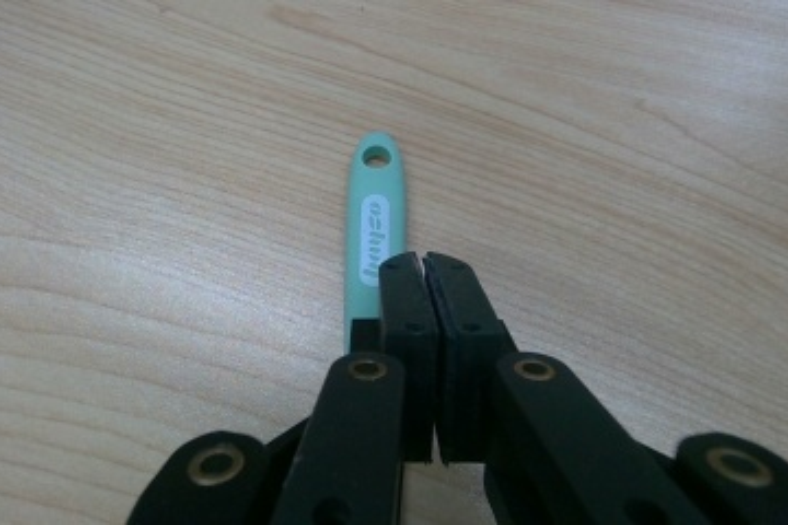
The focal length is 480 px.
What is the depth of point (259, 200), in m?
0.131
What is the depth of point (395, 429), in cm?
5.8
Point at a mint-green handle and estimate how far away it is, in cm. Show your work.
Location: (375, 222)
Edge pixels: (346, 241), (403, 242)
Span in the image = sqrt((403 - 346)^2 + (242 - 241)^2) = 57 px
Physical span ≈ 1.4 cm
Depth = focal length * physical span / span in the image = 480 * 1.4 / 57 = 11.8 cm
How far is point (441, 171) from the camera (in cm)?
13.2
